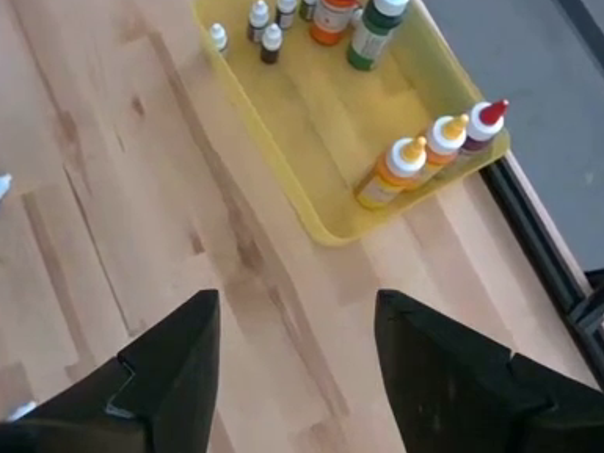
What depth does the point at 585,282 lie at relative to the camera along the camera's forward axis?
488 mm

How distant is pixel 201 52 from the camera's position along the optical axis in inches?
19.55

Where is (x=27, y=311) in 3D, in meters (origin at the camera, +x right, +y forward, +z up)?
(-0.231, 0.410, -0.071)

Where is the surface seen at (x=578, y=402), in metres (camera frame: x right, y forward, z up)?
(0.034, 0.067, -0.022)

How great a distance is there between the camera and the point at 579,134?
5.201 feet

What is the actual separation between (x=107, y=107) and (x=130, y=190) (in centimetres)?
8.6

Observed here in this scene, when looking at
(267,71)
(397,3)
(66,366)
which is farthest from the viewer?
(267,71)

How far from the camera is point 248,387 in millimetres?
425

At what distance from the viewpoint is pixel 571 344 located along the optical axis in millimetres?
480

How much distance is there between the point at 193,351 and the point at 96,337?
37.9cm

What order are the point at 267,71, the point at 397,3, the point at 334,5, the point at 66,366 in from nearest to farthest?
1. the point at 66,366
2. the point at 397,3
3. the point at 334,5
4. the point at 267,71

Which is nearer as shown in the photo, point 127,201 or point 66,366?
point 66,366

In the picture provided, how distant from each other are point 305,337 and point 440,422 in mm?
364

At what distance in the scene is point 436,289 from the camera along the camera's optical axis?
474 mm

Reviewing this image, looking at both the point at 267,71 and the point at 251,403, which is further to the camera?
the point at 267,71

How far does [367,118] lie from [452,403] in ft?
1.469

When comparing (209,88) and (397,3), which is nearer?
(397,3)

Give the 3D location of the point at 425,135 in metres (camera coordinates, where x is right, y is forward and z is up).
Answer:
(0.097, 0.415, 0.072)

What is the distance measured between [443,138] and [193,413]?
14.24 inches

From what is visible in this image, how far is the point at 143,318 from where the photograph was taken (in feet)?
1.392

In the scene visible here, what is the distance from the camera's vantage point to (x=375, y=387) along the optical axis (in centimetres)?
44.3

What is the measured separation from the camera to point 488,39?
5.328 ft

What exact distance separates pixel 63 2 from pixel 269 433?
1.478 feet
